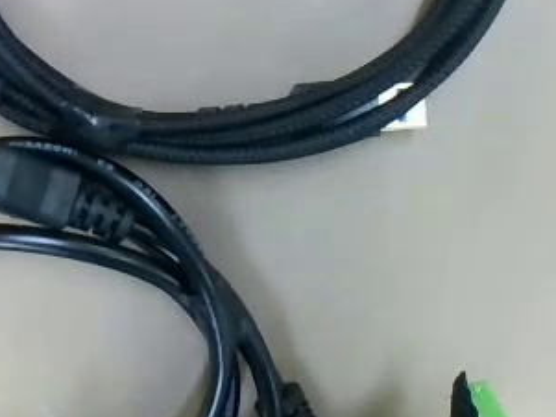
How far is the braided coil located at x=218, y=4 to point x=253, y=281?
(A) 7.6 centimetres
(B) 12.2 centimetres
(A)
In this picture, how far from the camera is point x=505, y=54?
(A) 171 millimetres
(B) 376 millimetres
(A)
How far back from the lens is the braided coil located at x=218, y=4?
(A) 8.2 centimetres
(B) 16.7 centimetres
(B)
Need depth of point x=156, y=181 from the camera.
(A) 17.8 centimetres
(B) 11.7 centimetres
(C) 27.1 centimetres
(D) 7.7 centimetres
(A)
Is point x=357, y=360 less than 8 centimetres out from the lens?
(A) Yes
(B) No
(B)
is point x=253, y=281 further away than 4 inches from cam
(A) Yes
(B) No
(A)
